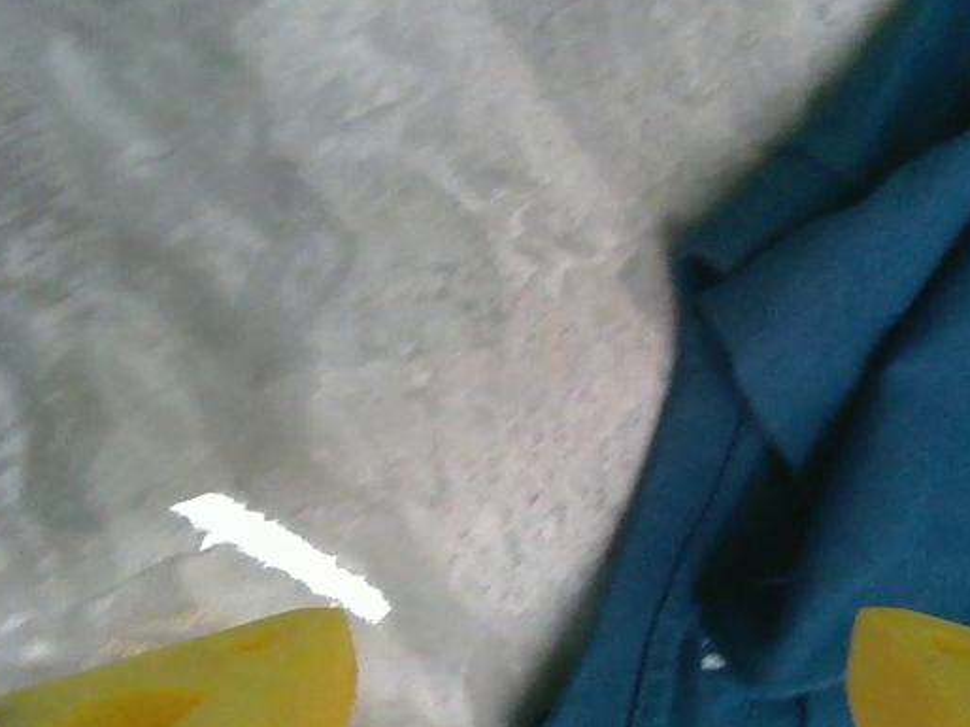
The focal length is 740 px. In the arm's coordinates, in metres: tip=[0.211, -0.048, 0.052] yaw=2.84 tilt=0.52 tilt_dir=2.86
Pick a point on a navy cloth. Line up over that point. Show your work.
Navy cloth: pixel (931, 304)
Going straight down, the gripper lands at: (476, 486)
Gap right in the image: about 0.094 m
Gap up in the image: about 0.019 m
Image right, in the arm's axes = (cos(yaw), sin(yaw)) = (cos(2.84), sin(2.84)) = (-0.955, 0.297)
Image up, in the arm's axes = (-sin(yaw), cos(yaw)) = (-0.297, -0.955)
Move = gap right * image right + gap up * image up = 0.094 * (-0.955, 0.297) + 0.019 * (-0.297, -0.955) = (-0.095, 0.010) m
Goal = tip + move = (0.211, -0.048) + (-0.095, 0.010) = (0.116, -0.038) m
Distance to move = sqrt((-0.095)^2 + 0.010^2) = 0.096 m
Lined up before the move (within 0.02 m)? 0.096 >= 0.02, so no
